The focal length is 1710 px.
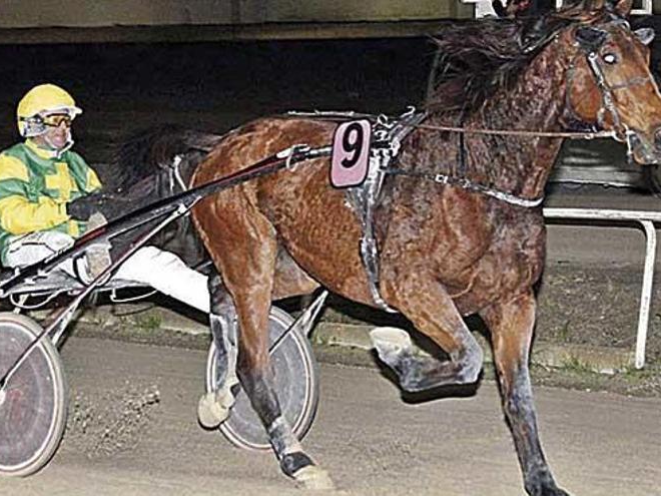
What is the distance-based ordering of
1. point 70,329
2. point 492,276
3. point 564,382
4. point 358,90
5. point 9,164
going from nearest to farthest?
point 492,276 → point 9,164 → point 564,382 → point 70,329 → point 358,90

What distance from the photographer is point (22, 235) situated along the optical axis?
23.4 ft

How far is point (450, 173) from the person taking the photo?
5999 millimetres

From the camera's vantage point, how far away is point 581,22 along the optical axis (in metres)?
5.73

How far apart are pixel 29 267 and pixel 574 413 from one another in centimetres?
251

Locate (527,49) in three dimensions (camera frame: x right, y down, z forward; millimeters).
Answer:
(685, -691, 5952)

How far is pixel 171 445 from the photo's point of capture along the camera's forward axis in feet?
23.8

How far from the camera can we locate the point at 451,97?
20.3ft

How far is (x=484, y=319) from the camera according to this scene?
6.18m

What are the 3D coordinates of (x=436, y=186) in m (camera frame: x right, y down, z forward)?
(0.37, -0.21, 6.00)

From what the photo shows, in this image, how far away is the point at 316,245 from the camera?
644cm

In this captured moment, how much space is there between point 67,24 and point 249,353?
25.0 m

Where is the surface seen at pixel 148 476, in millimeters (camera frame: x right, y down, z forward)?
(-709, 891, 6673)

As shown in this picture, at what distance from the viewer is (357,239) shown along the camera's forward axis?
6.22 m

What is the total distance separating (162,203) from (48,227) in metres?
0.51

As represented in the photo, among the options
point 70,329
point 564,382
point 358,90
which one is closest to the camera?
point 564,382

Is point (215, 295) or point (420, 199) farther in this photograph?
point (215, 295)

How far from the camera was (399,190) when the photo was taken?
20.0 feet

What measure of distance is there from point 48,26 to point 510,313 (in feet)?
85.4

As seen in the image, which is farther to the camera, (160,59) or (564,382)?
(160,59)

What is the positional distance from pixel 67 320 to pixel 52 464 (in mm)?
592

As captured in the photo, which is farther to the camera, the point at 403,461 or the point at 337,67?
the point at 337,67

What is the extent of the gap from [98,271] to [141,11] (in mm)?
23980
